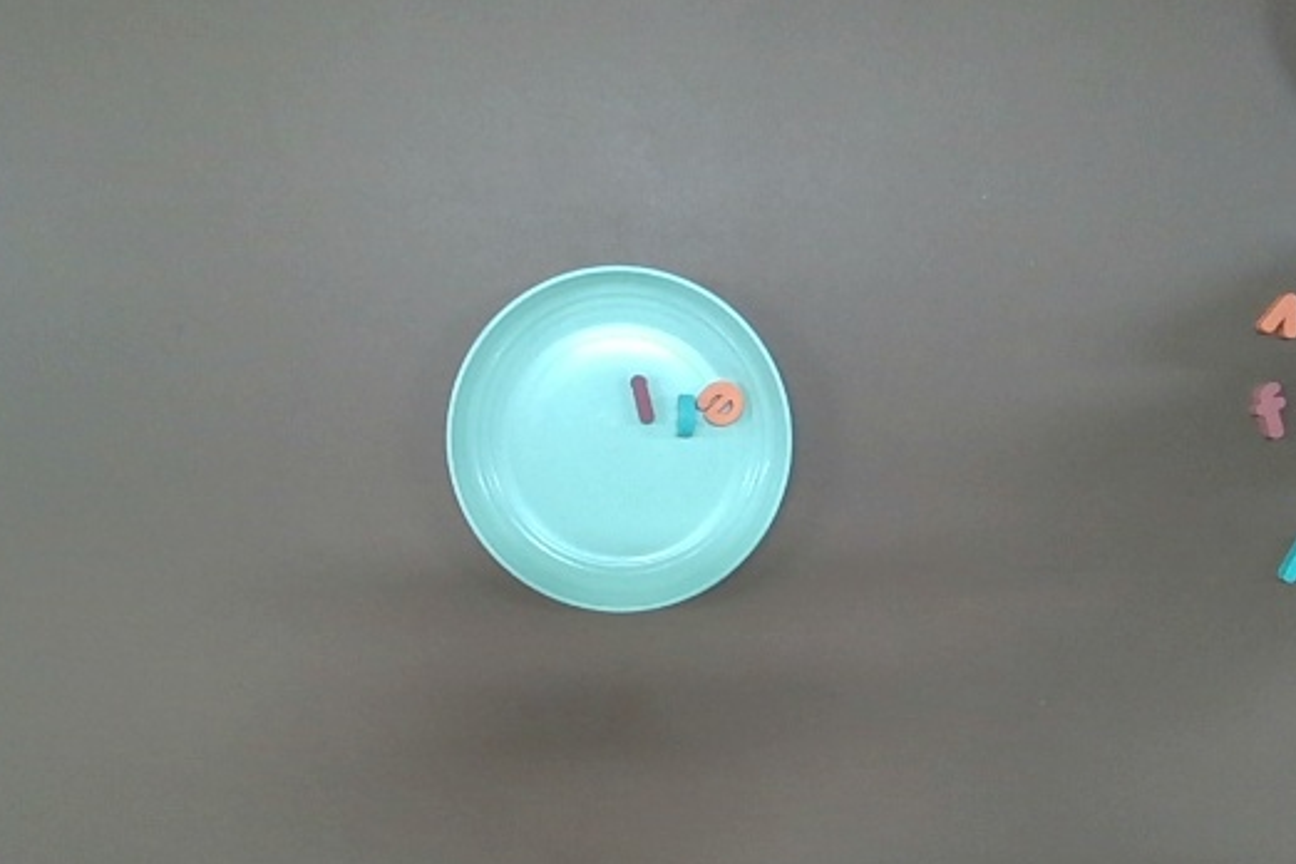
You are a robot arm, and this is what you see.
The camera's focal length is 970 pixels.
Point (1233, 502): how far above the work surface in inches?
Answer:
0.0 in
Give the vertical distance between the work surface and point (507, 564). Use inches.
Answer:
0.8 in
